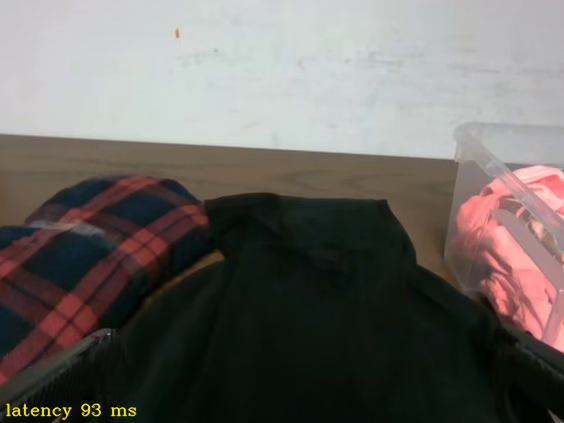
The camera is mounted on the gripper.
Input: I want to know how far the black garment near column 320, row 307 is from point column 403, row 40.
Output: Approximately 39.5 centimeters
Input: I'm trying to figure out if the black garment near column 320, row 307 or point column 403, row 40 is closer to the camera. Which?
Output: The black garment near column 320, row 307
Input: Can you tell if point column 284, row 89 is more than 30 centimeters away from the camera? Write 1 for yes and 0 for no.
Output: 1
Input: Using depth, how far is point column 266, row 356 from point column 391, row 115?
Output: Approximately 42.4 centimeters
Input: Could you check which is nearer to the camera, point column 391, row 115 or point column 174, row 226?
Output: Point column 174, row 226
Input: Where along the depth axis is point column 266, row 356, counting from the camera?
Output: Approximately 24.0 centimeters
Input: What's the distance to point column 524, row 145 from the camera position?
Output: Approximately 32.7 centimeters
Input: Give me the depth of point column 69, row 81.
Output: Approximately 57.4 centimeters
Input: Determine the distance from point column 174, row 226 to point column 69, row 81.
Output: Approximately 37.6 centimeters
